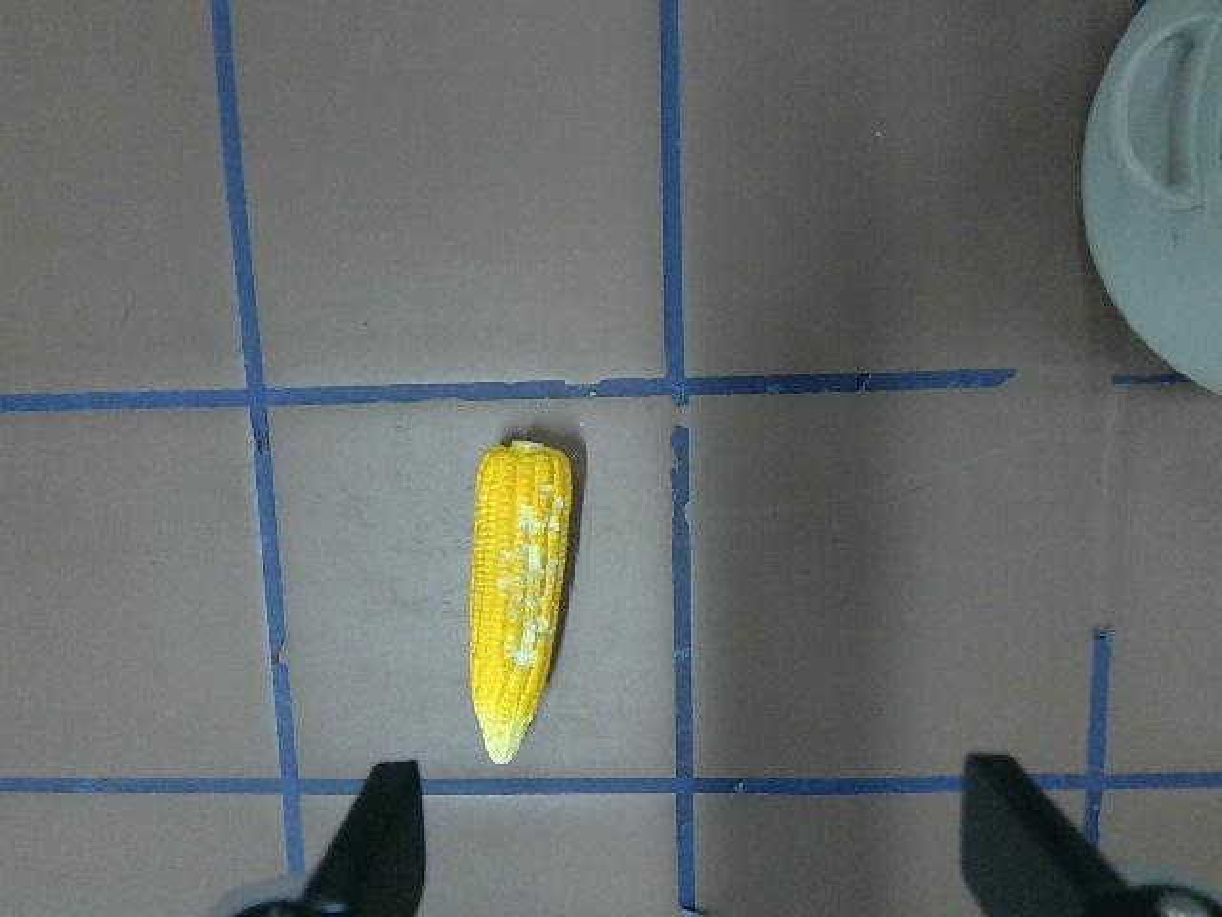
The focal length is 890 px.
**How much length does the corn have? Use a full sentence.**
Tip to tip, the corn measures about 18.4 centimetres.

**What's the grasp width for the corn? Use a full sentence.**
Edge to edge, the corn spans 4.7 centimetres.

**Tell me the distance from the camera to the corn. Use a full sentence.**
In this image, the depth of the corn is roughly 45.7 centimetres.

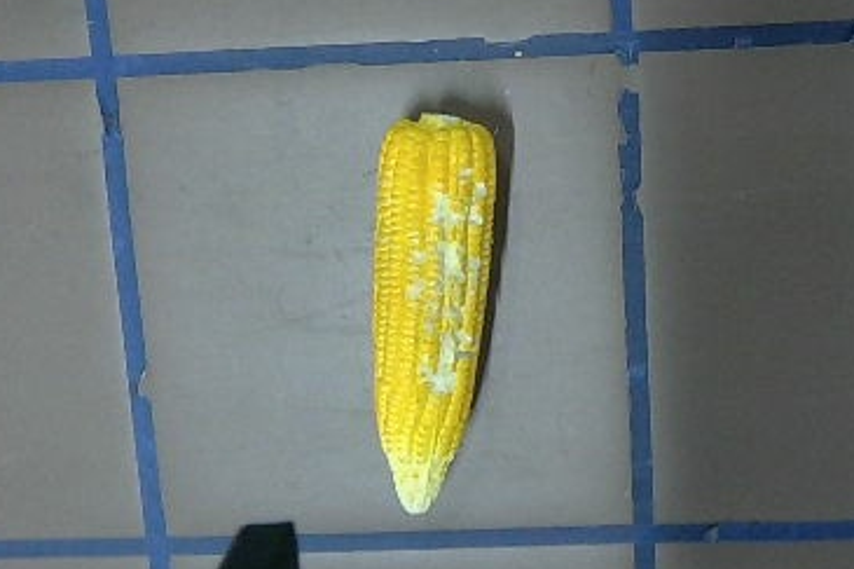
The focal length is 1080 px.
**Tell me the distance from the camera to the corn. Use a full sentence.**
In this image, the depth of the corn is roughly 45.1 centimetres.

